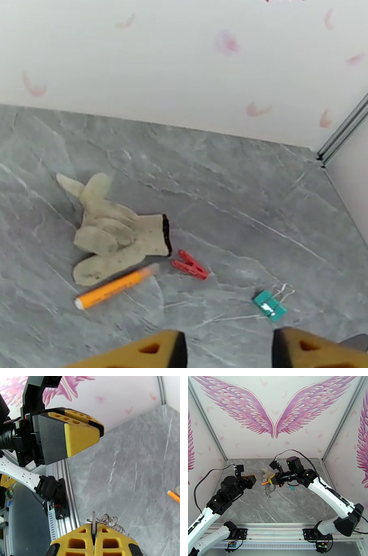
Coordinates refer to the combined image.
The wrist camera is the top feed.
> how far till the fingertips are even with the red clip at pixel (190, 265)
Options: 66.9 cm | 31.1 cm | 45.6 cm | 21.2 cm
31.1 cm
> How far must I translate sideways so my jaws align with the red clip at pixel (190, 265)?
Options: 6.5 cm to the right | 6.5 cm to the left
6.5 cm to the left
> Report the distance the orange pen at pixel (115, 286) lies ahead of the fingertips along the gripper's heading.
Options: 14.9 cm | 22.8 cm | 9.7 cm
22.8 cm
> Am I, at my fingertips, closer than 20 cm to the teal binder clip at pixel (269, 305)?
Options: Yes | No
No
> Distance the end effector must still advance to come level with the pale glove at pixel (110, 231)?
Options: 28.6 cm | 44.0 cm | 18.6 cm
28.6 cm
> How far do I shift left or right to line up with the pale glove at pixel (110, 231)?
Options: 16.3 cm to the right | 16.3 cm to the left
16.3 cm to the left
